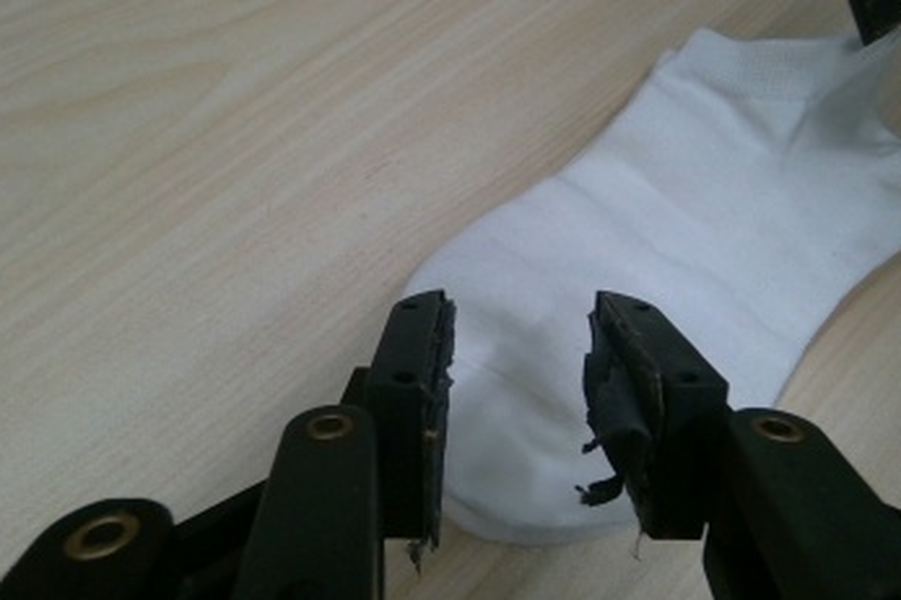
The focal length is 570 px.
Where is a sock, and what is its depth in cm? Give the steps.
Location: (746, 190)
Endpoints: (573, 162), (775, 396)
Size in pixels = sqrt((775 - 573)^2 + (396 - 162)^2) = 309 px
Physical size: about 8.5 cm
Depth = focal length * physical size / size in pixels = 570 * 8.5 / 309 = 15.7 cm
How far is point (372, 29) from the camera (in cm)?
18.4
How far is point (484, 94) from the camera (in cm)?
17.9
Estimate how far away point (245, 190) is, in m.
0.153
